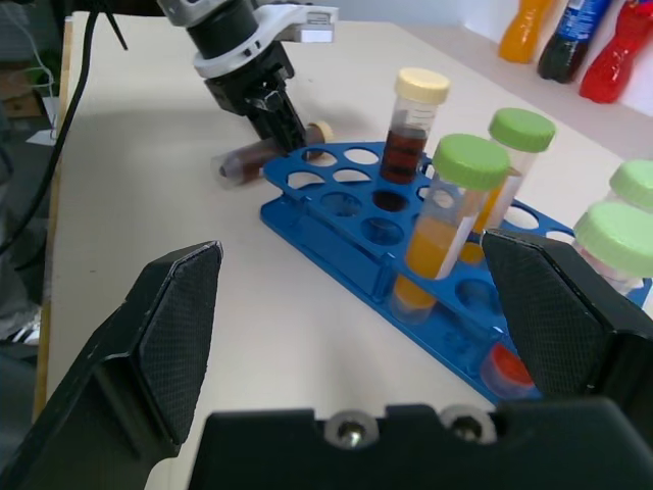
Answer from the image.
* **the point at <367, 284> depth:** 10 in
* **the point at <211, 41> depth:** 11 in
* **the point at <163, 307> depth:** 3 in
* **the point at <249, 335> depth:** 9 in
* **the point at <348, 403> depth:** 9 in
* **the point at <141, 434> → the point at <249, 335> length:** 7 in
